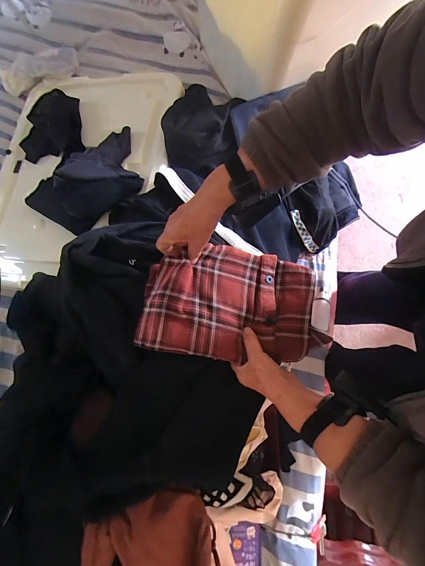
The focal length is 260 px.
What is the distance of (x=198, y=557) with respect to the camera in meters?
0.370

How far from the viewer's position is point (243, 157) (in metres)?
0.324

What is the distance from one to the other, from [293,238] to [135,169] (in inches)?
18.08

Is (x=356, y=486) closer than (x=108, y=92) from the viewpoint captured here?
Yes

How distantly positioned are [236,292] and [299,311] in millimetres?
109

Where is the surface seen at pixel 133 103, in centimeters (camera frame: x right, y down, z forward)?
(-23.3, -52.9, 76.1)

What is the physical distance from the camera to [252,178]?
329 mm

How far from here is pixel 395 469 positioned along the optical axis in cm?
24.3

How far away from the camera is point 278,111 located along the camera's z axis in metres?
0.294

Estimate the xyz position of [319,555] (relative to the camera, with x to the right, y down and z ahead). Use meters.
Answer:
(0.246, 0.624, 0.589)

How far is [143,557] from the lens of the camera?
0.352 meters

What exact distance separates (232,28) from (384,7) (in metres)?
0.362

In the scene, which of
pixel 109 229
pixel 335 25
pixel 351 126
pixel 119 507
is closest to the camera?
pixel 351 126

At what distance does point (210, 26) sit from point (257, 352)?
1074 millimetres

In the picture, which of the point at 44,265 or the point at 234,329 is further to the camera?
the point at 44,265

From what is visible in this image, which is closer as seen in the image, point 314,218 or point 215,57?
point 314,218

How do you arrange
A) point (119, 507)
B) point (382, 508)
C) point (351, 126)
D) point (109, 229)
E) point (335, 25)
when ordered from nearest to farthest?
point (382, 508) → point (351, 126) → point (119, 507) → point (109, 229) → point (335, 25)

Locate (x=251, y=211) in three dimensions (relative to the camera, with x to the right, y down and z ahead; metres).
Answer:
(0.057, -0.104, 0.373)

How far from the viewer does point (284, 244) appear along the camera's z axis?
0.666 metres

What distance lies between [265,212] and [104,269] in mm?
307

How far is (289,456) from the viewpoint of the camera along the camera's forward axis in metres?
0.619

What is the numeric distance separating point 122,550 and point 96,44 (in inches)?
51.32

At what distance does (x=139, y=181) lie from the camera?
2.163ft
